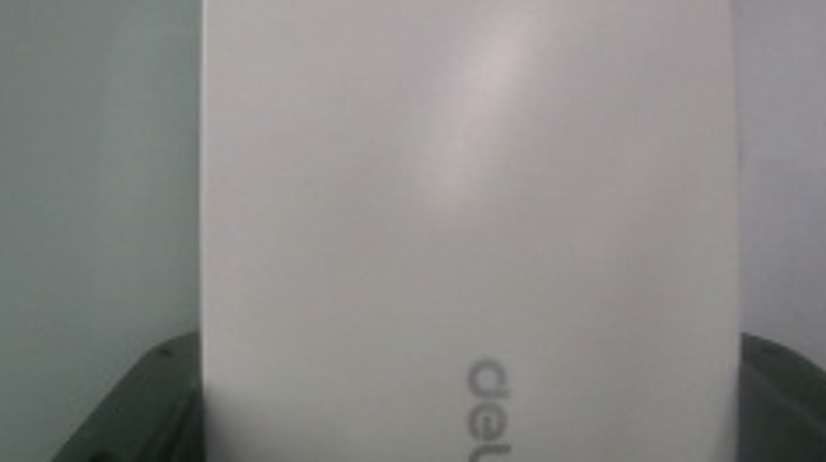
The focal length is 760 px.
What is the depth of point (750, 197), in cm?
18.0
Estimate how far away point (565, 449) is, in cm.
8.4
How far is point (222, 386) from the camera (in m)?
0.084
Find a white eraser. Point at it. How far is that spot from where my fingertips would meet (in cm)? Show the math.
Where the fingertips would meet: pixel (453, 383), depth: about 11.4 cm
White eraser: pixel (470, 264), depth: about 8.4 cm
Forward = object depth - fingertip depth = 8.4 - 11.4 = -3.0 cm
Right of the fingertips: about -0.1 cm
Down from the fingertips: about -1.5 cm
Total distance = sqrt(forward^2 + right^2 + down^2) = sqrt((-3.0)^2 + (-0.1)^2 + (-1.5)^2) = 3.4 cm
